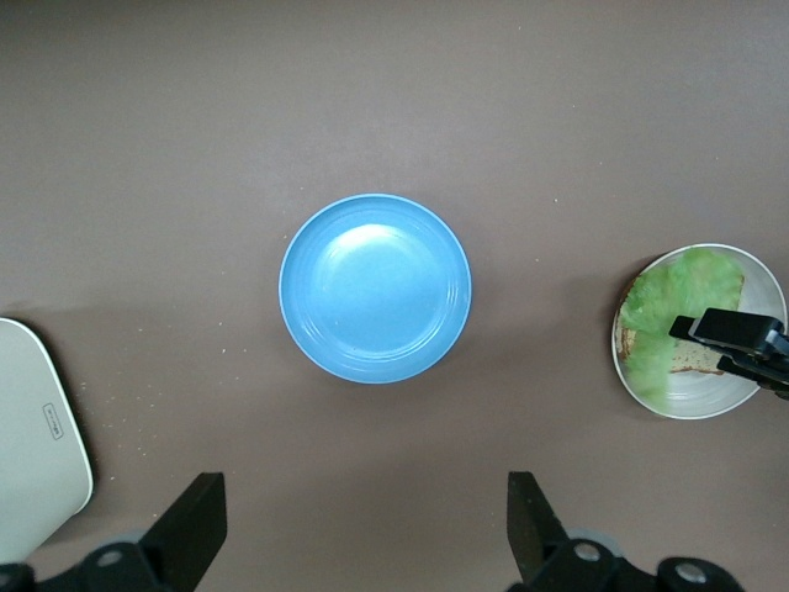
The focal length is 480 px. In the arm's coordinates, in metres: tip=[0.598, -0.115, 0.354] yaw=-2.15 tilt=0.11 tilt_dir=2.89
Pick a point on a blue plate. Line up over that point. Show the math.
Blue plate: pixel (376, 274)
Where the gripper would land: (377, 297)
Gap right in the image: about -0.001 m
Gap up in the image: about 0.025 m
Image right, in the arm's axes = (cos(yaw), sin(yaw)) = (cos(-2.15), sin(-2.15)) = (-0.547, -0.837)
Image up, in the arm's axes = (-sin(yaw), cos(yaw)) = (0.837, -0.547)
Move = gap right * image right + gap up * image up = -0.001 * (-0.547, -0.837) + 0.025 * (0.837, -0.547) = (0.021, -0.013) m
New position = tip + move = (0.598, -0.115) + (0.021, -0.013) = (0.619, -0.128) m
Distance to move = sqrt(0.021^2 + (-0.013)^2) = 0.025 m
Lined up already (within 0.02 m)? 0.025 >= 0.02, so no
